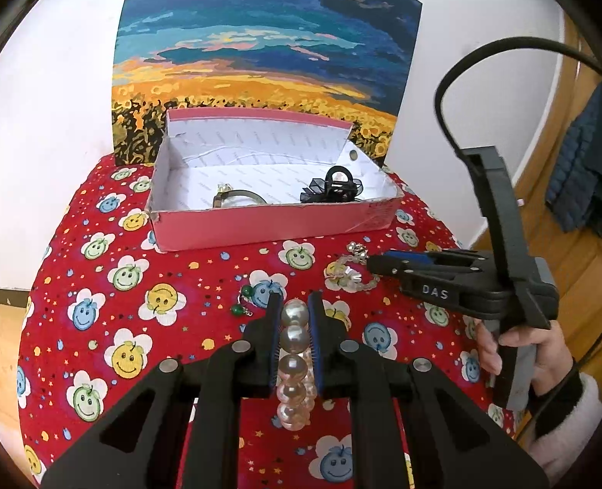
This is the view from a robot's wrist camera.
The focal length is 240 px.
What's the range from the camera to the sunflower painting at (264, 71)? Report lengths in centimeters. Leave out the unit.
30.5

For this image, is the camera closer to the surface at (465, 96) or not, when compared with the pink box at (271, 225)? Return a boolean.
False

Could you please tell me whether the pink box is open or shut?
The pink box is open, with its white interior showing.

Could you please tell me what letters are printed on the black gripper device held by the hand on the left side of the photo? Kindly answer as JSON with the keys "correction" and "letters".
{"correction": "The hand holding the gripper device is on the right side of the photo, not the left.", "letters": "DAS"}

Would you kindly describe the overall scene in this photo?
A table is covered with a cloth patterned with smiling flowers, and a pink box holding a few accessories sits on it in front of a colourful painting. Strands of pearl-like beads are between the black jaws in the foreground, with other jewellery lying on the cloth. A person's hand is also holding another black gripper device.

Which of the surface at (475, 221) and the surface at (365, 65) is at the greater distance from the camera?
surface at (475, 221)

